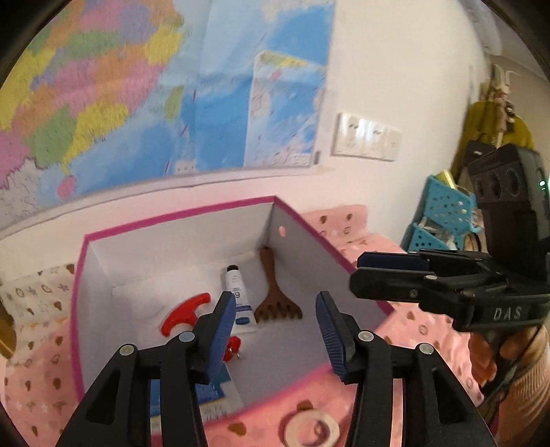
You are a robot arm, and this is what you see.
i need the depth for the spot at pixel x=286, y=241
[A] 66 cm
[B] 32 cm
[B] 32 cm
Which is nearer to us in this shot, the spot at pixel x=273, y=330 or the spot at pixel x=375, y=184?
[A] the spot at pixel x=273, y=330
[B] the spot at pixel x=375, y=184
[A] the spot at pixel x=273, y=330
Based on this photo, what's the distance between the brown back-scratcher at x=273, y=295 and the pink-edged box at x=178, y=217?
[A] 31 cm
[B] 16 cm
[B] 16 cm
Find the real distance, not the image one, between the spot at pixel x=375, y=184 and the spot at pixel x=273, y=330.
[A] 44 cm
[B] 77 cm
[A] 44 cm
I'd like the distance from the camera to the brown back-scratcher at x=273, y=295.
[A] 13 cm
[B] 62 cm
[C] 136 cm
[D] 28 cm
[D] 28 cm
The spot at pixel x=239, y=187 is how far from the spot at pixel x=286, y=241?
[A] 22 cm
[B] 11 cm
[C] 16 cm
[B] 11 cm
Okay, the spot at pixel x=239, y=187 versus the pink-edged box at x=178, y=217: which one's closer to the camera?
[A] the pink-edged box at x=178, y=217
[B] the spot at pixel x=239, y=187
[A] the pink-edged box at x=178, y=217
From the camera, how far is the spot at pixel x=182, y=124?
[A] 85 cm
[B] 43 cm
[C] 22 cm
[D] 167 cm
[C] 22 cm
